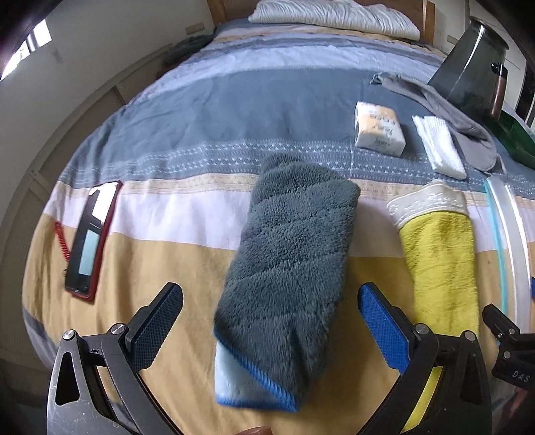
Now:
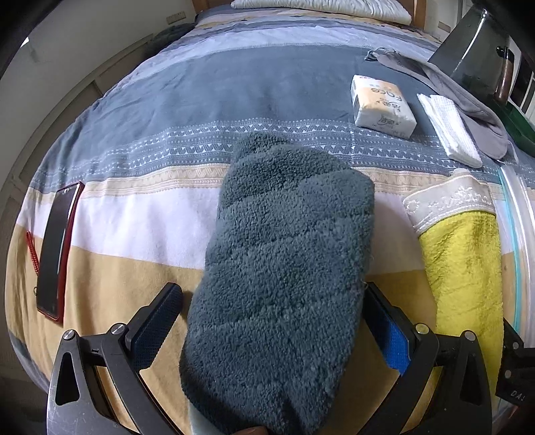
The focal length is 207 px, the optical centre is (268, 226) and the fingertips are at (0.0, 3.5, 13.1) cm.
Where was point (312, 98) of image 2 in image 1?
[322, 121]
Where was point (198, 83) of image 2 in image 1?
[225, 102]
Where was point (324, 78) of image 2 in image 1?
[333, 102]
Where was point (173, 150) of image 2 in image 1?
[210, 160]
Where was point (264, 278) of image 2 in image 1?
[282, 243]
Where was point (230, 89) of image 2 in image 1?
[254, 110]
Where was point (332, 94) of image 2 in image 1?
[339, 118]
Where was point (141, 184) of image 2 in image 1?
[182, 186]
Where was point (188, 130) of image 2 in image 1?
[221, 145]
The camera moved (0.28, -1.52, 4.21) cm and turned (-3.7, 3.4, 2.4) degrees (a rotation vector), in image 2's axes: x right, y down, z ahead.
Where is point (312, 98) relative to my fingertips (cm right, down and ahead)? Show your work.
Same point in image 1: (322, 121)
Lens distortion: too large to triangulate
Estimated depth ≈ 16.7 cm
Right of the camera ≈ 4.2 cm
Down from the camera ≈ -12.3 cm
From the fingertips = (right, down, depth) - fingertips = (4.2, -12.3, 16.7) - (0.0, 3.5, 13.1) = (4.2, -15.8, 3.6) cm
Is that point where the fingertips would close? no
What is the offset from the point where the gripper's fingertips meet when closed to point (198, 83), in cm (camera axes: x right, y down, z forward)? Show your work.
Same point in image 1: (225, 102)
Lens distortion: too large to triangulate
Estimated depth ≈ 21.3 cm
Right of the camera ≈ -9.2 cm
Down from the camera ≈ -18.8 cm
From the fingertips = (right, down, depth) - fingertips = (-9.2, -18.8, 21.3) - (0.0, 3.5, 13.1) = (-9.2, -22.3, 8.2) cm
Is that point where the fingertips would close? no
